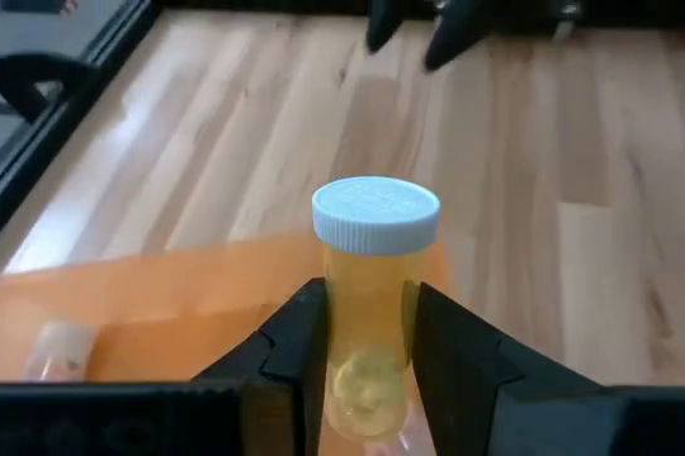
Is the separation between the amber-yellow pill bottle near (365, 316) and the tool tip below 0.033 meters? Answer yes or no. Yes
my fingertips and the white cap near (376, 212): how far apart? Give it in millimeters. 34 millimeters
